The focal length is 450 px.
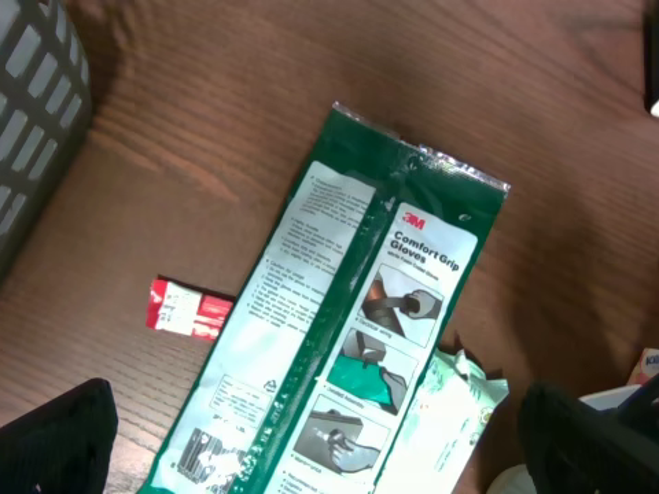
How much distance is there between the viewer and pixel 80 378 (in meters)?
0.29

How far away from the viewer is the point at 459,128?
0.35 meters

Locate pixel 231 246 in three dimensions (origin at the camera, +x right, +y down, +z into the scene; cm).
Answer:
(-7.0, -0.1, 31.5)

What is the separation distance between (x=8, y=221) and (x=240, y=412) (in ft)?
0.59

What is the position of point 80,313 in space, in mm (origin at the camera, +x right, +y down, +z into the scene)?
(-169, 45, 294)

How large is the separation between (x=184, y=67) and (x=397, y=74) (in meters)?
0.16

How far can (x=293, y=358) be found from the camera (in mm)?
290

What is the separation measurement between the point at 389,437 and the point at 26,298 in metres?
0.26

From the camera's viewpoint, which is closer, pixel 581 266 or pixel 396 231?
pixel 396 231

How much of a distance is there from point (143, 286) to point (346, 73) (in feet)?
0.72

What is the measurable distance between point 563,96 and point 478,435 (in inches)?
10.93

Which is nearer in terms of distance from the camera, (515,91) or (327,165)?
(327,165)

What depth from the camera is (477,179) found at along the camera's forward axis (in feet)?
1.05

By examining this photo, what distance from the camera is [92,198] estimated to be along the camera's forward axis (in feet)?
1.00

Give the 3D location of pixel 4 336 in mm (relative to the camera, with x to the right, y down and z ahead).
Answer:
(-216, 60, 285)

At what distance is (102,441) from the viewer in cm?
9.1

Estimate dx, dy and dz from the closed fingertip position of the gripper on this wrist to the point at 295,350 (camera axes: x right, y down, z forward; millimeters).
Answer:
(-18, 34, 196)

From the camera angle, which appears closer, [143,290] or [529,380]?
[143,290]

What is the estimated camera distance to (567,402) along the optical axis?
8.0 centimetres

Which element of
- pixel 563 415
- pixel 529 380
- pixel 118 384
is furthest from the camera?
pixel 529 380

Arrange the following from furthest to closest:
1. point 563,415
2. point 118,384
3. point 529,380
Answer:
1. point 529,380
2. point 118,384
3. point 563,415

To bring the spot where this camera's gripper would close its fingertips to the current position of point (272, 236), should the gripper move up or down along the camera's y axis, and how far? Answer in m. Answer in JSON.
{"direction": "up", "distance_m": 0.041}

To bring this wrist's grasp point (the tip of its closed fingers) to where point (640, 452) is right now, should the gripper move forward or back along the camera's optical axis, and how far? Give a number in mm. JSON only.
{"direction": "back", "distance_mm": 30}

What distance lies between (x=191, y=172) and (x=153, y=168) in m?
0.03

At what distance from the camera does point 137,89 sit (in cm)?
31.8

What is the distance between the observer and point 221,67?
330 millimetres

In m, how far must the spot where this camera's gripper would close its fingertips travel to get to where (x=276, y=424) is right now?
0.21
